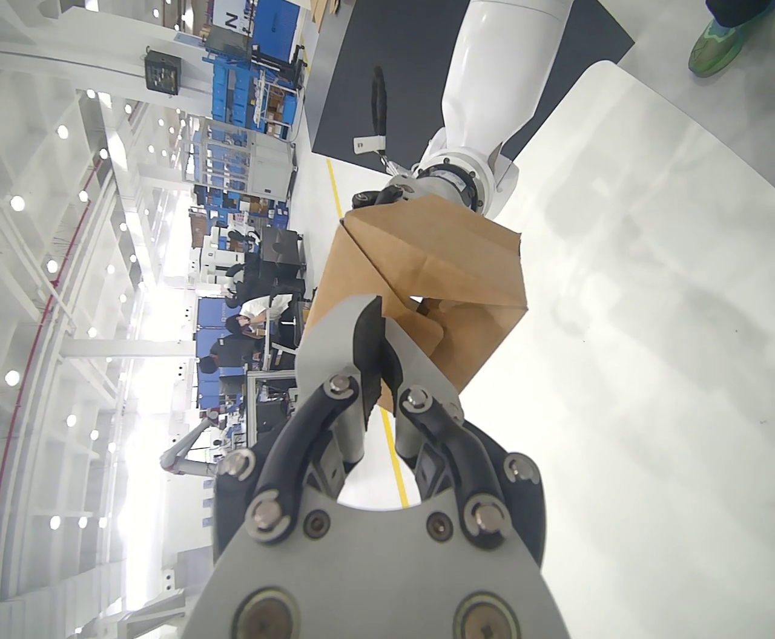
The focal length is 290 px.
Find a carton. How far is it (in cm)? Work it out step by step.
Location: (449, 259)
Edge pixels: (330, 249), (520, 320)
Apparent span = sqrt((520 - 330)^2 + (320 - 249)^2) = 203 px
True span ≈ 9.2 cm
Distance from the camera = focal length * true span / apparent span = 290 * 9.2 / 203 = 13.1 cm
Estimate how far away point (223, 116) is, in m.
5.588
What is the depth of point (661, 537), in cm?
31.1
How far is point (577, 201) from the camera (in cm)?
42.0
